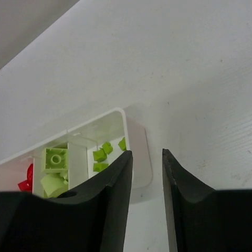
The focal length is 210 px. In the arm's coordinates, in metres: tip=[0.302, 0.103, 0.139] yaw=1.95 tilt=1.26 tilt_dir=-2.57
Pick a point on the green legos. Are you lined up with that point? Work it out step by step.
Green legos: at (101, 155)
Where the gripper would land if it went straight down: (200, 171)
Error right in the image ~ -0.147 m
Error up in the image ~ 0.032 m
Image right, in the arm's axes = (cos(yaw), sin(yaw)) = (cos(1.95), sin(1.95)) = (-0.370, 0.929)
Image up, in the arm's axes = (-sin(yaw), cos(yaw)) = (-0.929, -0.370)
Move = error right * image right + error up * image up = -0.147 * (-0.370, 0.929) + 0.032 * (-0.929, -0.370) = (0.025, -0.148) m
Target = tip + move = (0.302, 0.103) + (0.025, -0.148) = (0.327, -0.045) m
Distance to move = sqrt(0.025**2 + (-0.148)**2) = 0.150 m
Lined up (within 0.02 m)? 0.150 >= 0.02, so no
